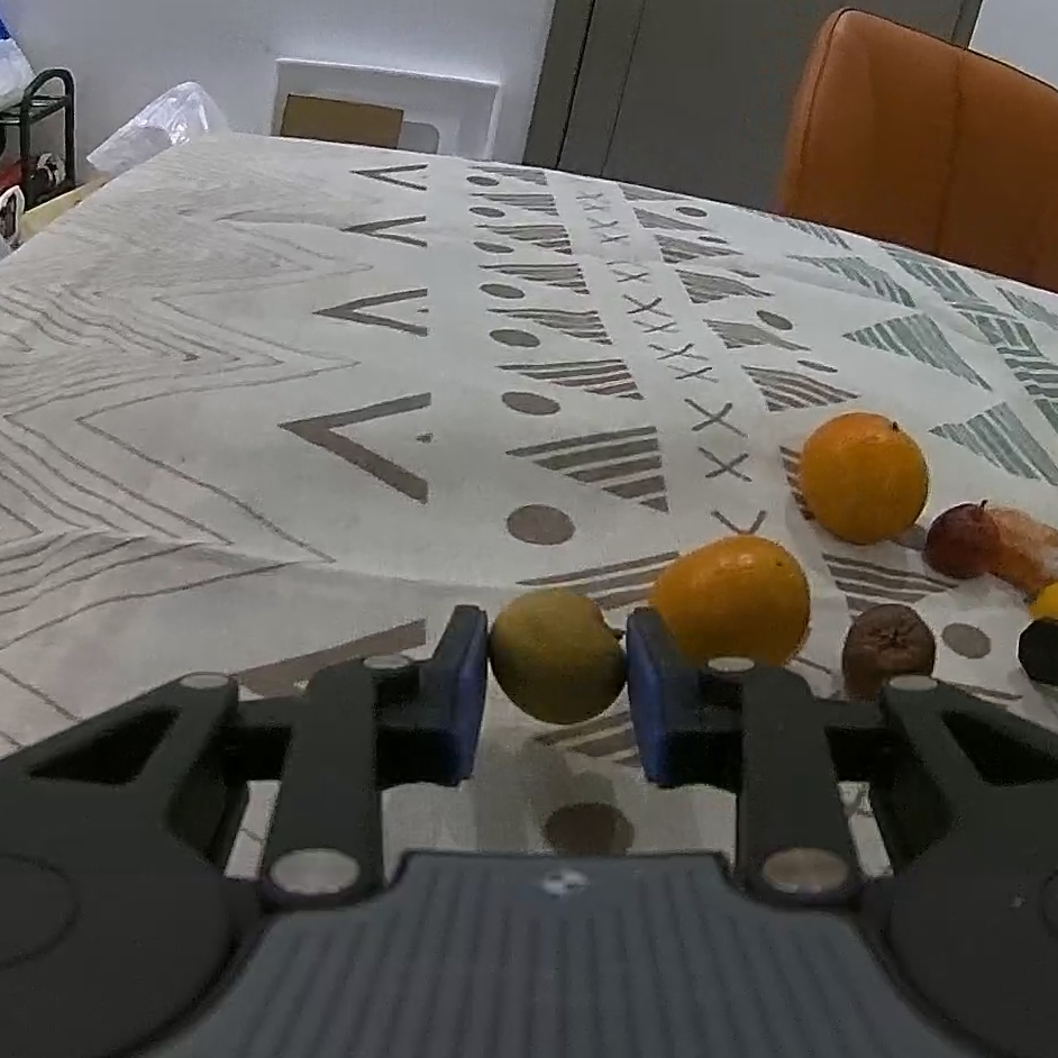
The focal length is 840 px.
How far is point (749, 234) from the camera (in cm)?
47.1
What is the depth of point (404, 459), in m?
0.23
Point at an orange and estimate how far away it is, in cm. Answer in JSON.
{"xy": [735, 599], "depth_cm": 17.7}
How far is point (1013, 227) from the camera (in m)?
0.80
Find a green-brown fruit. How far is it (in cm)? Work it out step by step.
Position in the image: (554, 649)
Edges: (520, 597), (589, 718)
Apparent span = √((589 − 520)² + (718 − 597)²) = 139 px
Physical span ≈ 2.4 cm
Distance = focal length × physical span ÷ apparent span = 840 × 2.4 ÷ 139 = 14.5 cm
